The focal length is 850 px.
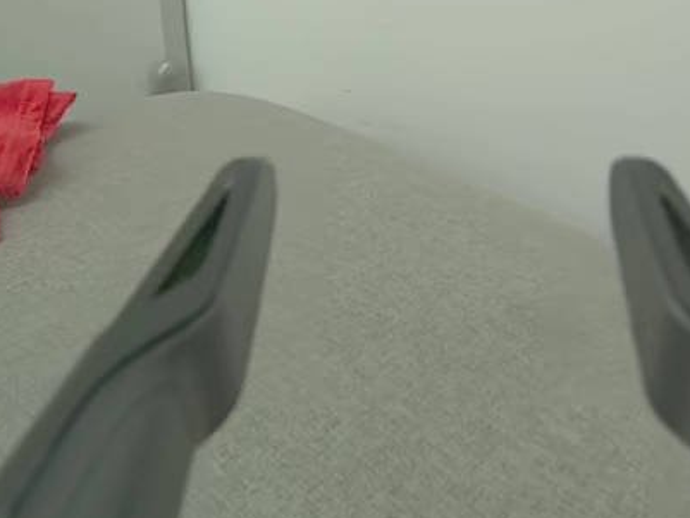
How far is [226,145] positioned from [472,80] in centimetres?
24.7

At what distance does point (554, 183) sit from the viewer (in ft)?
2.288

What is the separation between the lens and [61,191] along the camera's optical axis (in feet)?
1.709

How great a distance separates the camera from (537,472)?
330mm

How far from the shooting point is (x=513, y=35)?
666 mm

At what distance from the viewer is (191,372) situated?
8.4 centimetres

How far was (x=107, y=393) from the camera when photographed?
0.078m

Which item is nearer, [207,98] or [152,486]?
[152,486]

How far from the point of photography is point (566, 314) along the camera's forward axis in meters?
0.422

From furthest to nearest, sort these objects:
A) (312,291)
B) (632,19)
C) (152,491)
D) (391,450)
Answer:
(632,19) → (312,291) → (391,450) → (152,491)

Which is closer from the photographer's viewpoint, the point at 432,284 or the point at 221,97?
the point at 432,284

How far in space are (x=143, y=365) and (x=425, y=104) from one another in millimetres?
713

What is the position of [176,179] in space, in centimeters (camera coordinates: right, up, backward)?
(-10.4, 5.1, -53.1)

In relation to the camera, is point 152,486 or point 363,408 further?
point 363,408

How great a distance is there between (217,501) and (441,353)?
4.71 inches

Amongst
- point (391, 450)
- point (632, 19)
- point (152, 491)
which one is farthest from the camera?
point (632, 19)

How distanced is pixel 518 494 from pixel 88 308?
0.717 ft

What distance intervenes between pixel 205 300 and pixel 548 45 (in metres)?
0.613

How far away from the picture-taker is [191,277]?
0.296ft

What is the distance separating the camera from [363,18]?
784 mm

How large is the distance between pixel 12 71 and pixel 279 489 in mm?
711

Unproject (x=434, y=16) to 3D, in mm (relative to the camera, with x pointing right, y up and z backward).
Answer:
(78, 216, -722)

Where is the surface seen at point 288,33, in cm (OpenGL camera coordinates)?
(-6.2, 23.9, -87.6)
